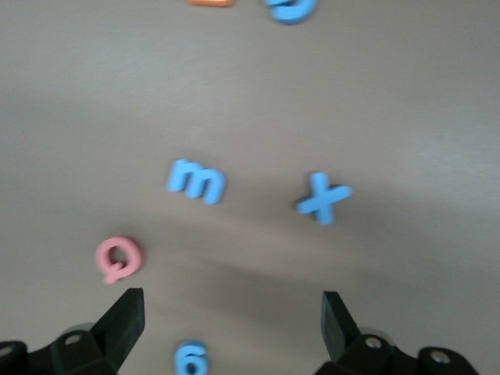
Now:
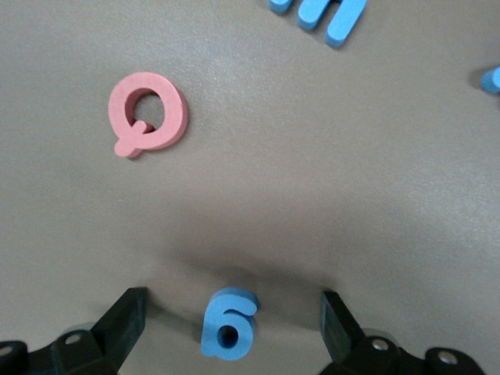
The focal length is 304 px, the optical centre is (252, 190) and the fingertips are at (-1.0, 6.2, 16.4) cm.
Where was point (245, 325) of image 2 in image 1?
[201, 361]
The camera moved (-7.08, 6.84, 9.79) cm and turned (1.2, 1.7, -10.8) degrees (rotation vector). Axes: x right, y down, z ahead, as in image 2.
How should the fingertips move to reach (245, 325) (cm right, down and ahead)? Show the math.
Same point in image 1: (201, 361)
Lens distortion: small
Corrected for the turn = (201, 361) rotated by (-1.2, -1.7, 10.8) degrees = (159, 357)
Shift in x = 159 - 245 = -86 px
Pixels from centre = 159 - 252 = -93 px
Depth = (focal length * move right - pixels from centre * move ahead) / shift = (304 * (-7.08) - (-93) * 9.79) / (-86) = (-2152.32 - (-910.47)) / (-86) = -1241.85 / (-86) = 14.4 cm
Right of the camera = (x - centre x) * depth / focal length = (245 - 252) * 14.4 / 304 = -0.3 cm
Down from the camera = (y - centre y) * depth / focal length = (325 - 190) * 14.4 / 304 = 6.4 cm
Offset = (right, down, depth) - fingertips = (-0.3, 6.4, 14.4) - (-1.0, 6.2, 16.4) = (0.7, 0.2, -2.0) cm
Would closing now pinch that exact spot? yes
